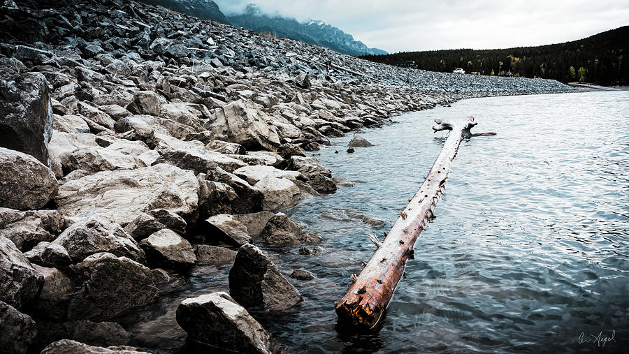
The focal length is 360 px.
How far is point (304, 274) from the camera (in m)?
4.598
